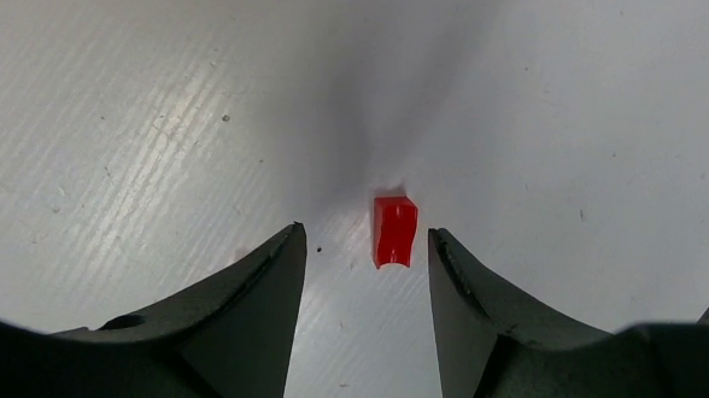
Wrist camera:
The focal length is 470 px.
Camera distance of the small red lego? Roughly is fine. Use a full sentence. The depth of the small red lego is 211 mm.
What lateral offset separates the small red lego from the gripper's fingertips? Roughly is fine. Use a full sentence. The arm's lateral step to align the jaws with the small red lego is 10 mm to the right.
